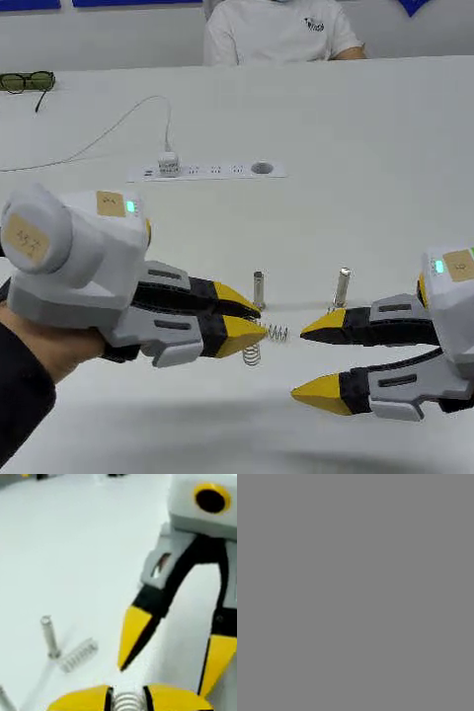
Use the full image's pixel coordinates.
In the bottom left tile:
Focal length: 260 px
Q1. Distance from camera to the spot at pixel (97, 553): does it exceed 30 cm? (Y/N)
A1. Y

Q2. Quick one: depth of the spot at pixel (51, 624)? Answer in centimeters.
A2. 27.5

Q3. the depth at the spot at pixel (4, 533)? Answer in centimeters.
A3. 65.1

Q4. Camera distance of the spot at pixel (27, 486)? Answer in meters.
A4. 1.235

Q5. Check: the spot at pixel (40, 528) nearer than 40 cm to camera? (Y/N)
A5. N

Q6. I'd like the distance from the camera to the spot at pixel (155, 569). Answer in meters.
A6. 0.210

